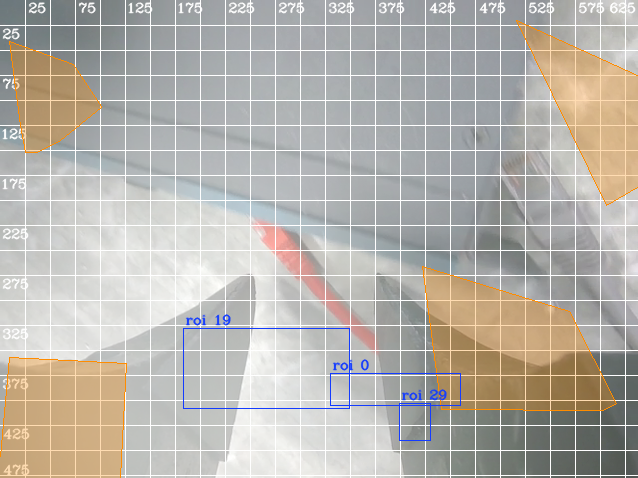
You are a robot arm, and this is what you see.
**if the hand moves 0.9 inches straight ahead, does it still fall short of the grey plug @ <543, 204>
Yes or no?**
no

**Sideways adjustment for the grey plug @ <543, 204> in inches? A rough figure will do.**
3 inches right

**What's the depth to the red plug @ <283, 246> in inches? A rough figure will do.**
6 inches

